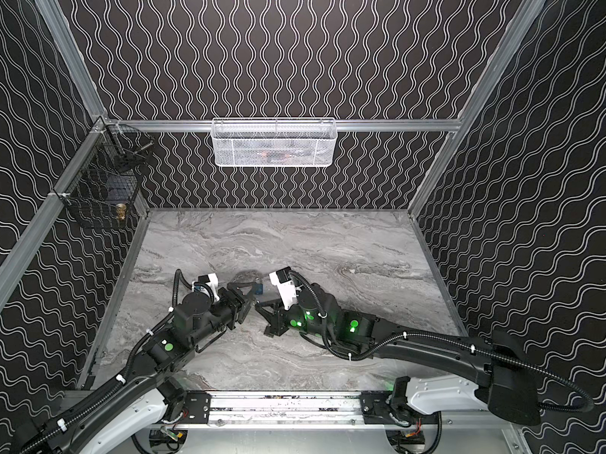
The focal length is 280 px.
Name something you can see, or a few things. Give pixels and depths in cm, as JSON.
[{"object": "aluminium base rail", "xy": [233, 409], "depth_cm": 77.2}, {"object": "brass padlock in basket", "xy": [120, 207], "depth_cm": 81.8}]
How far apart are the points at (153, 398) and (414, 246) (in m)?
1.023
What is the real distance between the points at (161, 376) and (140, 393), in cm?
10.2
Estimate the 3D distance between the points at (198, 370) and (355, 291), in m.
0.571
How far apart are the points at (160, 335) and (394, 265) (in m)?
0.847
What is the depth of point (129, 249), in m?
1.148
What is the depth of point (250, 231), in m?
1.154
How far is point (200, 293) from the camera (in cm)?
58.1
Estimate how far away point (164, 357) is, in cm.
54.7
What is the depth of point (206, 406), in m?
0.757
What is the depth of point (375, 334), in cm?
53.4
